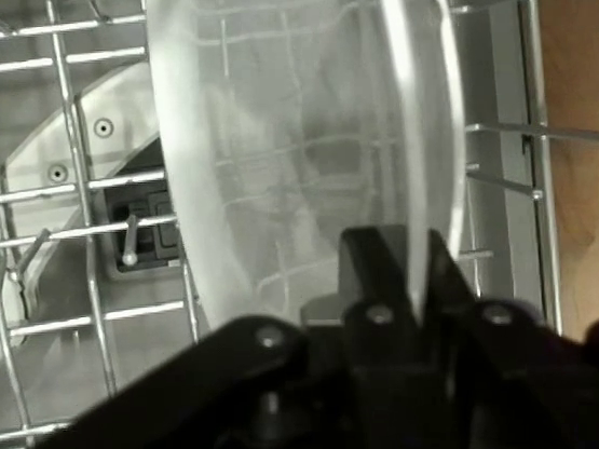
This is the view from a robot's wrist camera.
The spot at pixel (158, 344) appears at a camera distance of 40.2 centimetres.
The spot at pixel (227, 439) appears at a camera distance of 11.8 centimetres.
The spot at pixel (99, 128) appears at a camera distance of 38.4 centimetres.
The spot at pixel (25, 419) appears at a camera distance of 36.2 centimetres.
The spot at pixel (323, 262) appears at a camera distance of 21.6 centimetres.
